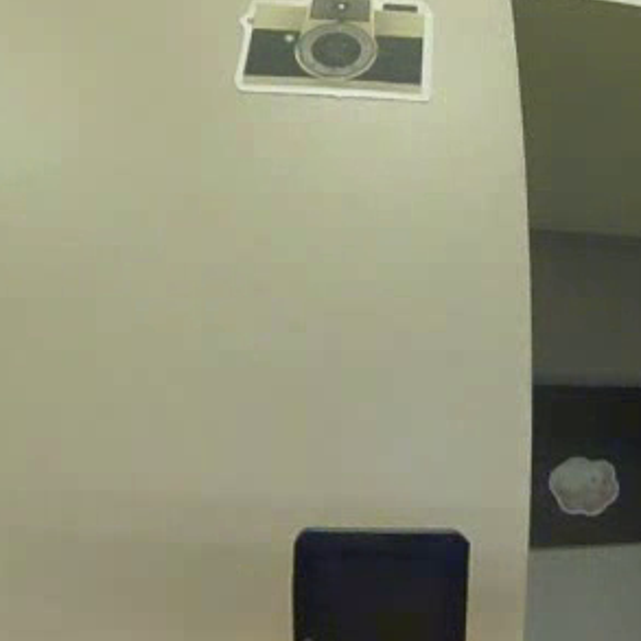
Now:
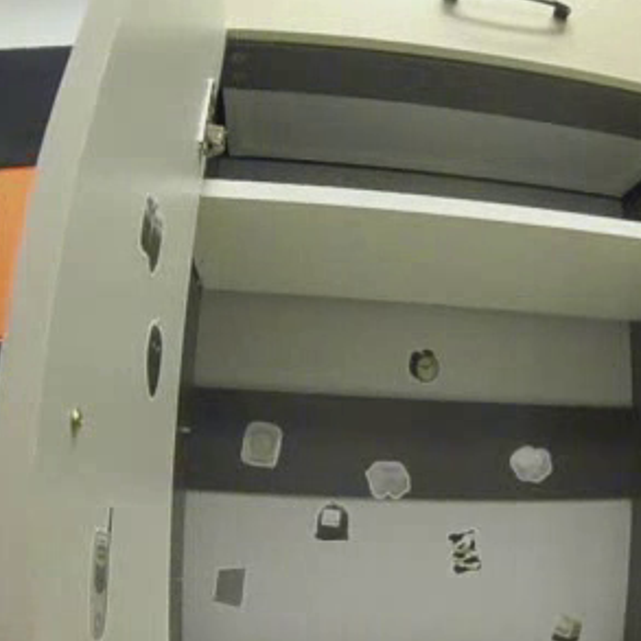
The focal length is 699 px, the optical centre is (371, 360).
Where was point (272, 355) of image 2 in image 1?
hidden
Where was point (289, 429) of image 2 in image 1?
hidden
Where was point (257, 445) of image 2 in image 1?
hidden
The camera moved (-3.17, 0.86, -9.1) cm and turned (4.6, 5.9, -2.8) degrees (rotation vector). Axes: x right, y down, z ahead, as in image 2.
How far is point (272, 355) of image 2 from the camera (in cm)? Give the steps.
Match in image 1: hidden, so can't triangulate
Estimated depth ≈ 37.6 cm
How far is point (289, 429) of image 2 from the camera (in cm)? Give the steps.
Match in image 1: hidden, so can't triangulate
Estimated depth ≈ 37.4 cm
